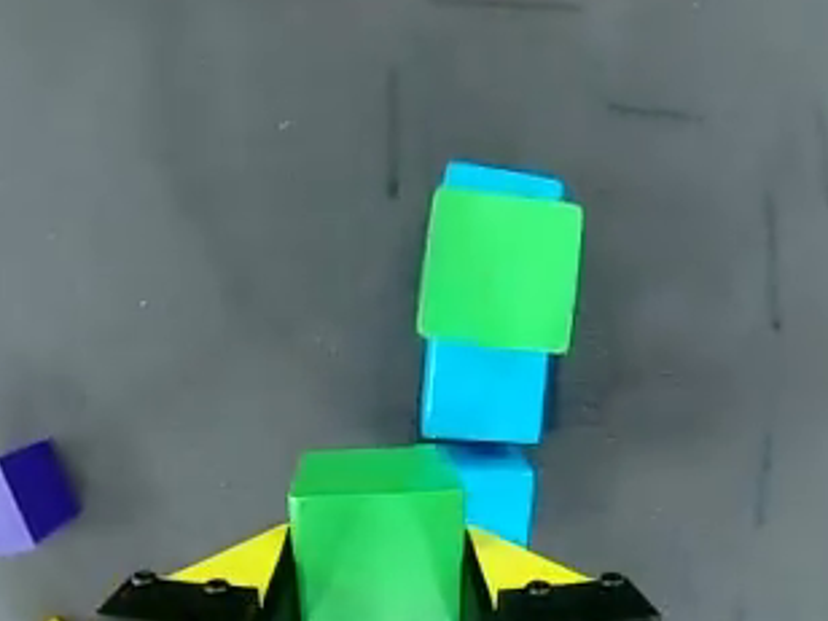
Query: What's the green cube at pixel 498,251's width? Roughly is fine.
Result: It measures about 3 centimeters.
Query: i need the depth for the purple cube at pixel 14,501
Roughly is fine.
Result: It's roughly 14 centimeters from the lens.
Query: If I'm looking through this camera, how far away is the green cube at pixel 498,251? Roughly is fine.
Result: About 11 centimeters.
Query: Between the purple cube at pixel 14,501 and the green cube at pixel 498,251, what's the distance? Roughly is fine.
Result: Close to 15 centimeters.
